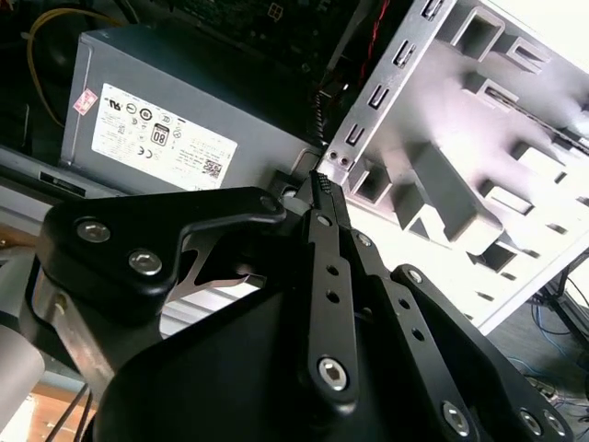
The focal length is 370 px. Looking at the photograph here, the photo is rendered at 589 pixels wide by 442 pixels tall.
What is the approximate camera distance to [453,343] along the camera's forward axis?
100 mm

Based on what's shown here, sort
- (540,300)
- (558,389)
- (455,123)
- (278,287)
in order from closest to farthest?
(278,287), (455,123), (540,300), (558,389)

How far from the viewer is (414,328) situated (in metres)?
0.087

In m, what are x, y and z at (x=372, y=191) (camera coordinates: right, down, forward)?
(0.078, -0.026, 0.360)

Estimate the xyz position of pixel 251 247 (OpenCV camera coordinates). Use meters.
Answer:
(-0.013, 0.009, 0.113)

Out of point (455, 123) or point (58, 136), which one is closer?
point (58, 136)

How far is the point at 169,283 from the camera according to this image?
0.245 feet

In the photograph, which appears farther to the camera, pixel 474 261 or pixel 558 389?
pixel 558 389

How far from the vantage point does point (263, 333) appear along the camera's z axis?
76mm

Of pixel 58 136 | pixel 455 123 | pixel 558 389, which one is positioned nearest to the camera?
pixel 58 136

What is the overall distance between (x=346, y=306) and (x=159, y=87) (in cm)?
16.4

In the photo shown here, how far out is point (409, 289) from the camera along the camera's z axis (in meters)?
0.105

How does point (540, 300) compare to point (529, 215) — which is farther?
point (540, 300)

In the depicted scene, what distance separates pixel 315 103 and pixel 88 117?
16.4 cm

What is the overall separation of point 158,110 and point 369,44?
0.116 m

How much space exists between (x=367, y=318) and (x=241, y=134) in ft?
0.460

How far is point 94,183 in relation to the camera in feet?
0.716

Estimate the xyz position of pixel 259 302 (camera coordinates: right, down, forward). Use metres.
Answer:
(-0.008, 0.020, 0.085)

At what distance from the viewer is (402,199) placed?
390 millimetres

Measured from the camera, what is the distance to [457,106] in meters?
0.338

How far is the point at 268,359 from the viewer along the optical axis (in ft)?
0.233

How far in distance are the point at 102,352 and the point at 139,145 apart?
0.168 m

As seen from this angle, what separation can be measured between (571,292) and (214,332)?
1.438 m
